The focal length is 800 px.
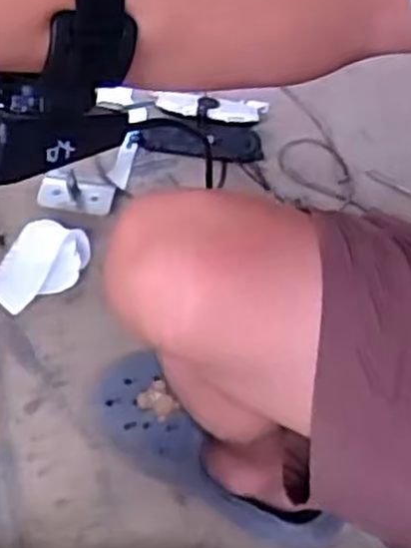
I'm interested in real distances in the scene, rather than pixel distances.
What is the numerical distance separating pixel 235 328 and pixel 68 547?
0.471 meters

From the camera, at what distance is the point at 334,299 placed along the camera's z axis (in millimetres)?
427

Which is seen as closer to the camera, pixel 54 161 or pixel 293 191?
pixel 54 161

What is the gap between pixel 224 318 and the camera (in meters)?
0.410

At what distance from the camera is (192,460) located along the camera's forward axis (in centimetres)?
77.5

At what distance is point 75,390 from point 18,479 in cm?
10.5

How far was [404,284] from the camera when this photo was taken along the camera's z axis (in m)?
0.439

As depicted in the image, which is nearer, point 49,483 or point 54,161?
point 54,161

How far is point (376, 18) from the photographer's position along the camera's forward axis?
0.349 meters

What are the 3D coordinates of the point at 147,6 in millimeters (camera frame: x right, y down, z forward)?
(-23, -104, 302)

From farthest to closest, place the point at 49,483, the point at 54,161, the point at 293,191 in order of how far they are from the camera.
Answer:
the point at 293,191
the point at 49,483
the point at 54,161

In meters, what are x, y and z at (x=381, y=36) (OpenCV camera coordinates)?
(0.081, -0.109, 0.358)

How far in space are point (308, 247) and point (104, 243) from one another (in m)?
0.530

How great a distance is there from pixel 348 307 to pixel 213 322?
74 mm

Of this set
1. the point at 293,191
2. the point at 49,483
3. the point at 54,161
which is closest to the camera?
the point at 54,161

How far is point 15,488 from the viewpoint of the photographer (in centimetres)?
82.1

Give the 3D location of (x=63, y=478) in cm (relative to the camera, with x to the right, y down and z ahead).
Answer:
(-14.3, 20.4, 82.5)

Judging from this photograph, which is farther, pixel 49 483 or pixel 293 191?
pixel 293 191

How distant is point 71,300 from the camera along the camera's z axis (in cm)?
91.4

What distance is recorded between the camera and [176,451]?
30.44 inches

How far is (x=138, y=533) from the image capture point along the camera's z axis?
80.2 centimetres

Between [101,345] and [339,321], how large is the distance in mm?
504

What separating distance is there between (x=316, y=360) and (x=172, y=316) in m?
0.081
